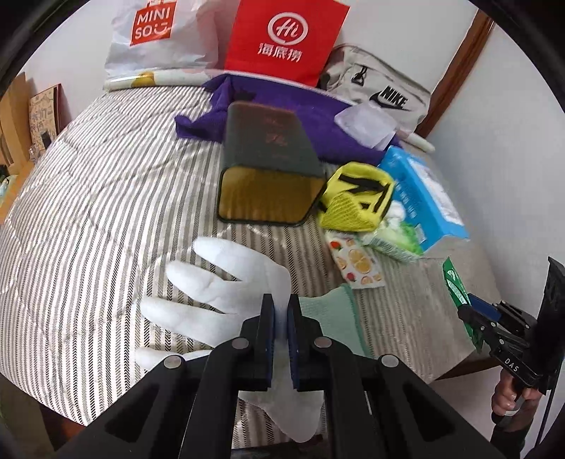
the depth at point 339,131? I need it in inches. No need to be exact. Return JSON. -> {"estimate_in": 14}
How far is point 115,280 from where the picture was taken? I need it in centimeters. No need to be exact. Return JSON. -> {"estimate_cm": 13}
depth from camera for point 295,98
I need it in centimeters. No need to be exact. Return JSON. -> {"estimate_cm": 36}
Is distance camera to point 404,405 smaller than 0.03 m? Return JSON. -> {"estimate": false}
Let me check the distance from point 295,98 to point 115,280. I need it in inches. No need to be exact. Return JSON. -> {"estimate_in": 17}
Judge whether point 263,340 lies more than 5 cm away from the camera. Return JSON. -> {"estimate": true}
